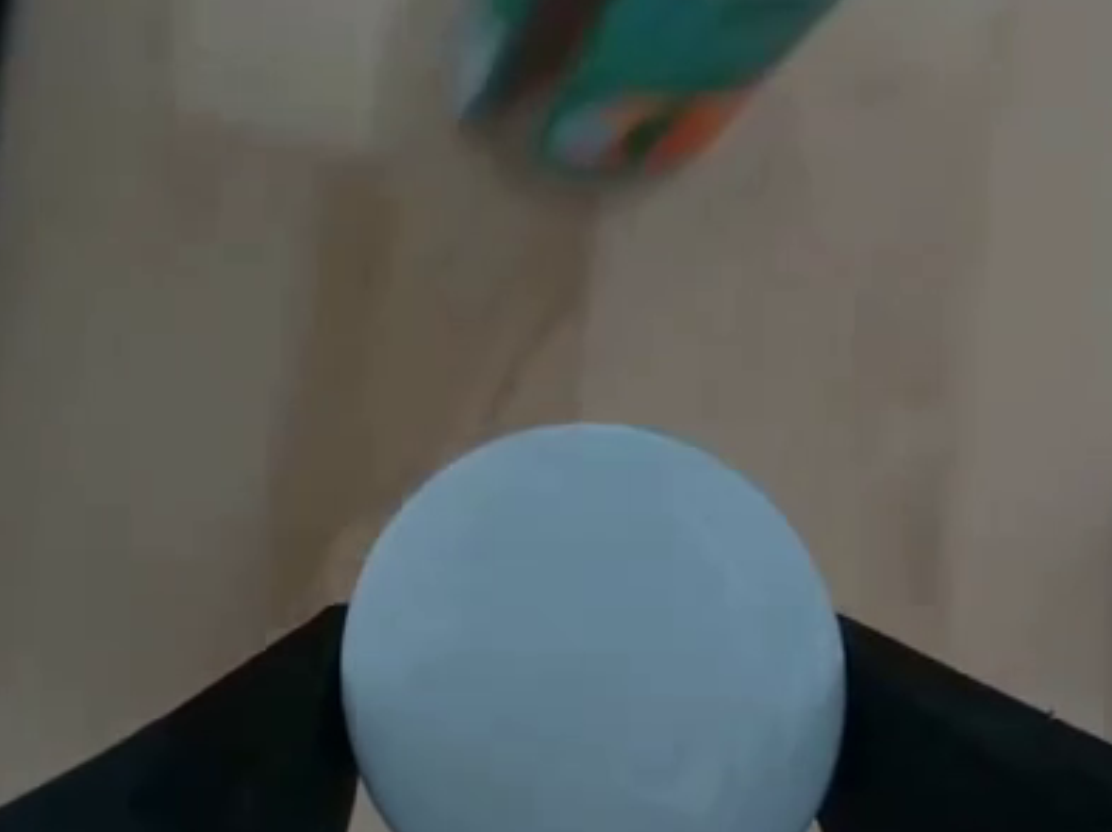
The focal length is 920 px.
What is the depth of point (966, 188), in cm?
22.0
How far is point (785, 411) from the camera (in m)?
0.208
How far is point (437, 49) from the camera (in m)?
0.199
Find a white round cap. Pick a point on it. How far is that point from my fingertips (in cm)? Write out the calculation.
Where the fingertips would meet: pixel (584, 650), depth: about 11.0 cm
White round cap: pixel (595, 655), depth: about 8.6 cm
Forward = object depth - fingertip depth = 8.6 - 11.0 = -2.4 cm
Right of the fingertips: about -0.1 cm
Down from the fingertips: about -0.4 cm
Straight-line distance = sqrt(forward^2 + right^2 + down^2) = sqrt((-2.4)^2 + (-0.1)^2 + (-0.4)^2) = 2.4 cm
